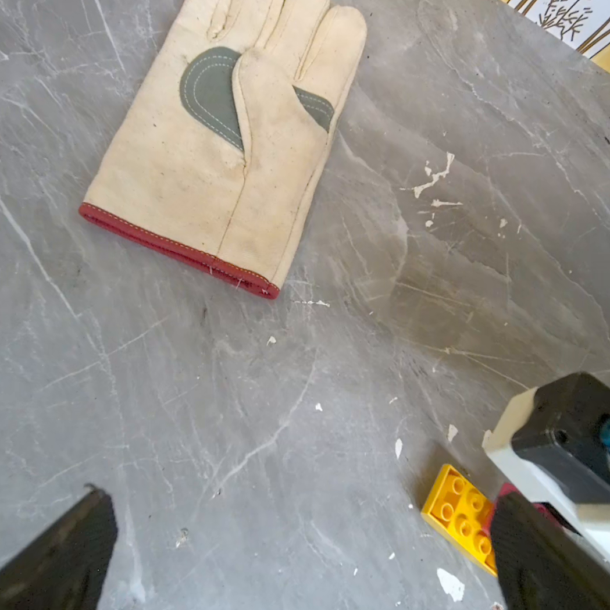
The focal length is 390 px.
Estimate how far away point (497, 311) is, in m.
0.31
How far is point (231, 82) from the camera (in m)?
0.28
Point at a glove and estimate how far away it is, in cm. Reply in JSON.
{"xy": [220, 137], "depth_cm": 26.6}
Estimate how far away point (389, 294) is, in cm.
28.5
